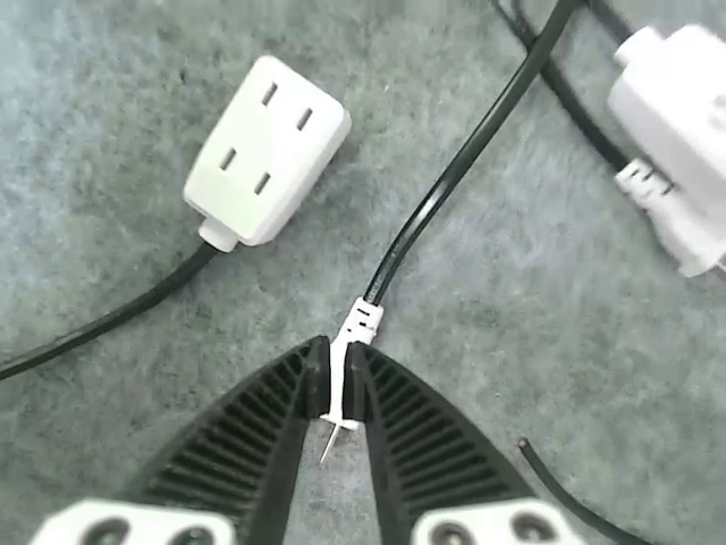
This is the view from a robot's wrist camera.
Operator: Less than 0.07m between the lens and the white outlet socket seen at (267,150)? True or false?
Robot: False.
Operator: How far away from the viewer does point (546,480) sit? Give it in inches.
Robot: 6.8in.
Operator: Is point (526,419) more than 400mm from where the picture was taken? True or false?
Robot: False.
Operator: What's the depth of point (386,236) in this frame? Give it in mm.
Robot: 169mm.
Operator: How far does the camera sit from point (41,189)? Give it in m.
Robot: 0.168m.
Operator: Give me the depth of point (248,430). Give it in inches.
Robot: 3.7in.
